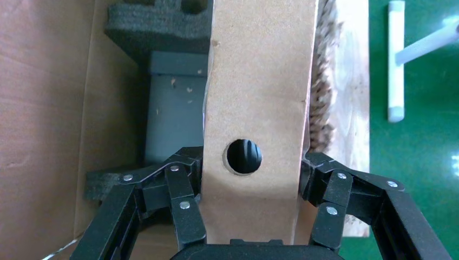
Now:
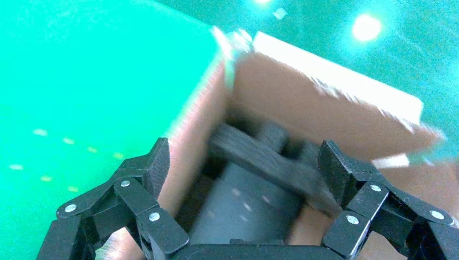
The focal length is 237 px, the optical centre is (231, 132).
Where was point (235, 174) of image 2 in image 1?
[161, 66]
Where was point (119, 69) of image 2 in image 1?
out of view
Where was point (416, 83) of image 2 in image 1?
out of view
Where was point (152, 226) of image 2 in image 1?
on the gripper
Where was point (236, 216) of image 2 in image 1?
[181, 108]
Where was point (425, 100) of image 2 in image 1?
out of view
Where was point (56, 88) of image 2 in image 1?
out of view
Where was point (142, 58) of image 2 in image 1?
out of view
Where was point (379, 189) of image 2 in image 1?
on the gripper
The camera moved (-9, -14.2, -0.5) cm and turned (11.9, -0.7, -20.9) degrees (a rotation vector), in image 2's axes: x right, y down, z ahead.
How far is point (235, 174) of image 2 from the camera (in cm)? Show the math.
Match in image 1: (161, 66)
Lens distortion: small
With the camera's turn undone = (161, 66) rotated by (-11.9, 0.7, 20.9) degrees = (185, 97)
Parallax in y = 97 - 174 = -77 px
Pixels from centre = 97 - 132 = -35 px
Depth = (focal length * move down - pixels from centre * move ahead) / parallax = (237 * (-14.2) - (-35) * (-0.5)) / (-77) = (-3365.4 - 17.5) / (-77) = -3382.9 / (-77) = 43.9 cm
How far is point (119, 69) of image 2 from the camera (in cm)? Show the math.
Match in image 1: out of view, so can't triangulate
Estimated depth ~ 46.6 cm
